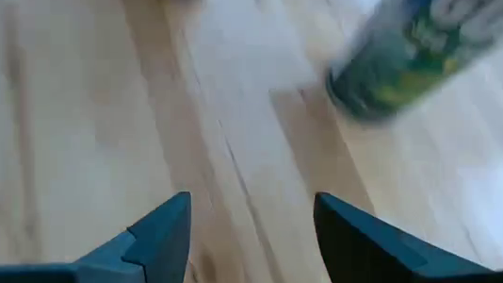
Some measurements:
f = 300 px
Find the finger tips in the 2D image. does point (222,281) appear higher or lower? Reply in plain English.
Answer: Point (222,281) is lower in the 2D image.
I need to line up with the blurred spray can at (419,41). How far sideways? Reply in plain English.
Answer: Close to 8.9 centimeters to the right.
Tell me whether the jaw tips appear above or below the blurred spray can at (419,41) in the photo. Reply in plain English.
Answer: The jaw tips appear below the blurred spray can at (419,41) in the photo.
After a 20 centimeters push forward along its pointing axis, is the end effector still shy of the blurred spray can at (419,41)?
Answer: nope
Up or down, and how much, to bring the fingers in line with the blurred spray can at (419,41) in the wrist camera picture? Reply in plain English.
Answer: Target offset 5.6 centimeters up.
